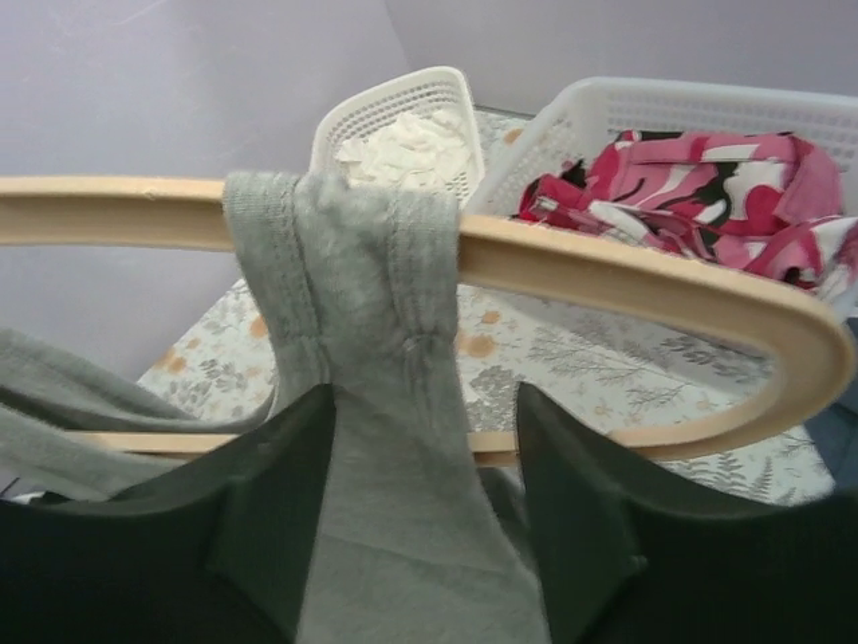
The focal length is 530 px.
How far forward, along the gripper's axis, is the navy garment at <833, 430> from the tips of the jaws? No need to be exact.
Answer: approx. 12 cm
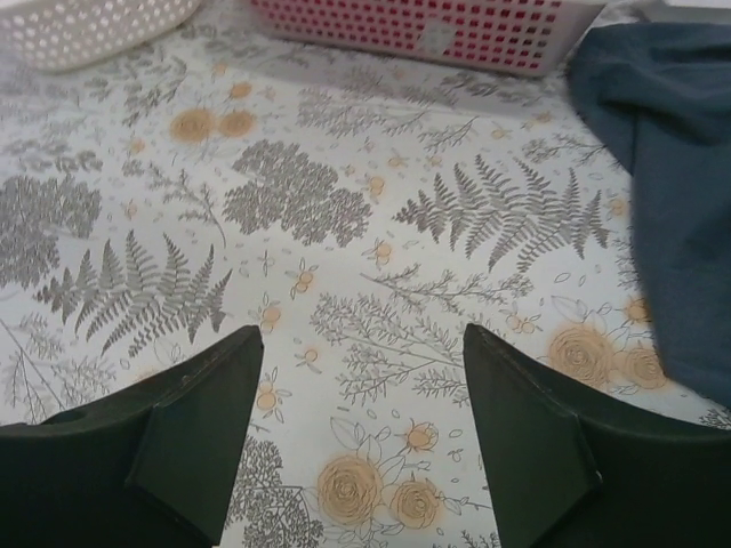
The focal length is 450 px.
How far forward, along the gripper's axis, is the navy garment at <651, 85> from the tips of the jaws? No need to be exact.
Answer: approx. 25 cm
